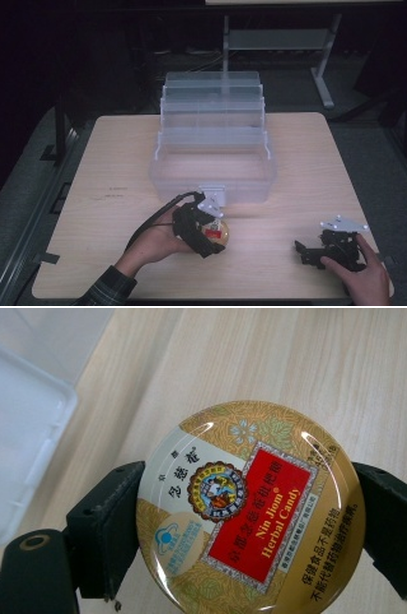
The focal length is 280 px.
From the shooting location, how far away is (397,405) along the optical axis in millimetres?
181

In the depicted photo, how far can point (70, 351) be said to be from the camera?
19.4cm

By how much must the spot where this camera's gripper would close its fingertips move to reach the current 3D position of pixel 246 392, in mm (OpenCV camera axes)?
(12, -53, 72)

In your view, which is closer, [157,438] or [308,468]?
[308,468]

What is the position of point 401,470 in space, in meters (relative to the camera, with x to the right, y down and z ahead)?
(0.127, 0.006, 0.168)

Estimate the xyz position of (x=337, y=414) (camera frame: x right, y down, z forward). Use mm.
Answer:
(90, -31, 179)

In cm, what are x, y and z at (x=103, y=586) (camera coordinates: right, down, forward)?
(-2.5, 3.1, 7.0)

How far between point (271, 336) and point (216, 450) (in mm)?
153

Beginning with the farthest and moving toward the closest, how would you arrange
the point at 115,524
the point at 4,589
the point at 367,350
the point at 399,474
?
the point at 367,350 → the point at 399,474 → the point at 115,524 → the point at 4,589

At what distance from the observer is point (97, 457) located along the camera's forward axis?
0.17 meters

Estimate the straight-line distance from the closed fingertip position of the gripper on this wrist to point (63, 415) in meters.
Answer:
0.08

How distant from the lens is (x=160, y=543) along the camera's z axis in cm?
7.9

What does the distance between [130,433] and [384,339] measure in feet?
0.64

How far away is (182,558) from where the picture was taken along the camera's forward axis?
0.08m

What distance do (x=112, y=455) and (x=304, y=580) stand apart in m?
0.14

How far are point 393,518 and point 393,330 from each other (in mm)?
194

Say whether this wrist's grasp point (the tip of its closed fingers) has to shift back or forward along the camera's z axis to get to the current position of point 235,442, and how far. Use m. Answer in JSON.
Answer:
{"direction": "back", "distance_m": 0.032}

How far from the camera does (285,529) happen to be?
0.08m

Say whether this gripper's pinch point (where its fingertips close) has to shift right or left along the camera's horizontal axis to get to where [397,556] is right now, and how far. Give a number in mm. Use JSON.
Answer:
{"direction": "right", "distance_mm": 34}

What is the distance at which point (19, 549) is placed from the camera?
0.208 ft

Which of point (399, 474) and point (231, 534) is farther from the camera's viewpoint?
point (399, 474)

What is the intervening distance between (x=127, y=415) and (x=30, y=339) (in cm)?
9.1

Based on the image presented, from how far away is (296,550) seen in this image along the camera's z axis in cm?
7.5

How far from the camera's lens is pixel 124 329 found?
7.88 inches

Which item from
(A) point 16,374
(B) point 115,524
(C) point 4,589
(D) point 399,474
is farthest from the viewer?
(D) point 399,474

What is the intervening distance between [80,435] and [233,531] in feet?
0.45

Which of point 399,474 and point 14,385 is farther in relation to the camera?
point 399,474
